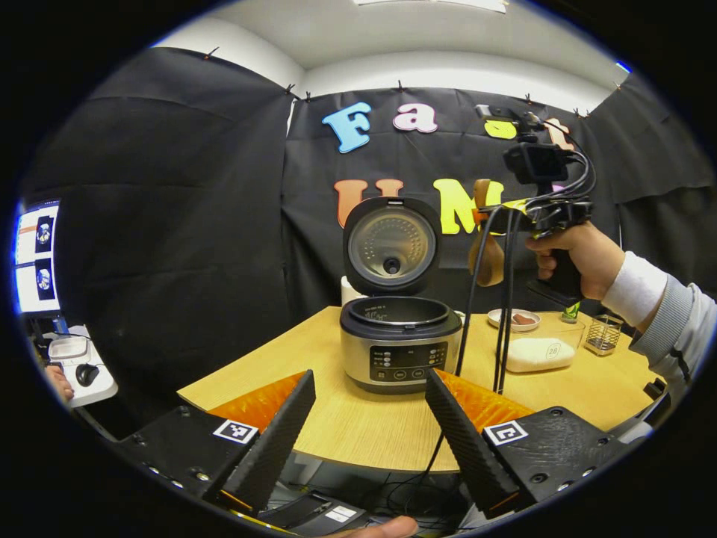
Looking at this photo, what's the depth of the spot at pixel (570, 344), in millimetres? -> In this image, the depth of the spot at pixel (570, 344) is roughly 429 mm.
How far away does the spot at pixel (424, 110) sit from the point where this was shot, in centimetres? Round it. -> The spot at pixel (424, 110) has a depth from the camera of 91 cm.
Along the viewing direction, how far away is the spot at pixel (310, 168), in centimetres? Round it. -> The camera is separated from the spot at pixel (310, 168) by 103 cm.
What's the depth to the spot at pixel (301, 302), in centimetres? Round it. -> The spot at pixel (301, 302) has a depth from the camera of 109 cm.
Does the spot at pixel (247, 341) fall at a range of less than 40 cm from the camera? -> No
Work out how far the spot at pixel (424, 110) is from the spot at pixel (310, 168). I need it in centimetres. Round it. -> The direct distance between the spot at pixel (424, 110) and the spot at pixel (310, 168) works out to 66 cm.
